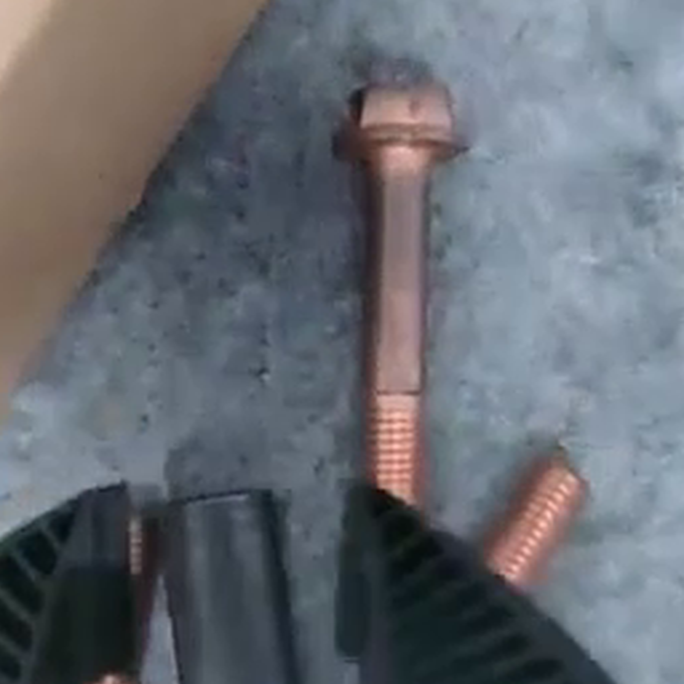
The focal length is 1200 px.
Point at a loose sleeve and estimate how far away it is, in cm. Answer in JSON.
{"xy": [228, 613], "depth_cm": 17.5}
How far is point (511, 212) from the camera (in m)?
0.187
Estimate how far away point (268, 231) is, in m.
0.195
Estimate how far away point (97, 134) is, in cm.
16.4
